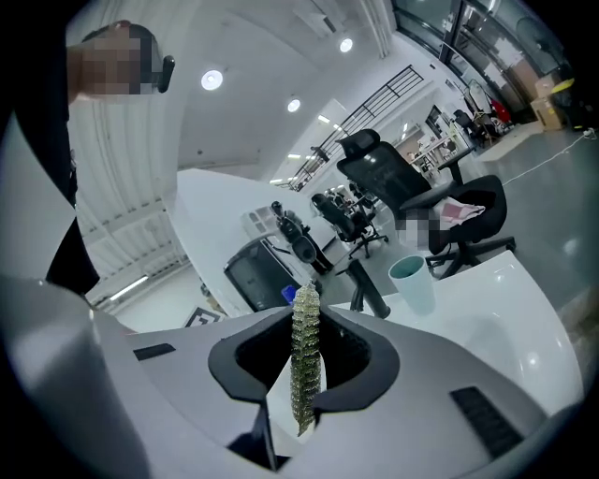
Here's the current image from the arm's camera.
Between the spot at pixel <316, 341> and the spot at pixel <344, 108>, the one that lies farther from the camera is the spot at pixel <344, 108>.
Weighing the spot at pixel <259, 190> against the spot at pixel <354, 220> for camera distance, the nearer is the spot at pixel <354, 220>.
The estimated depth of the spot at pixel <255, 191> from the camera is 3.58 m.
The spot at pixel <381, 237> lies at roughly 1.91 m from the camera.
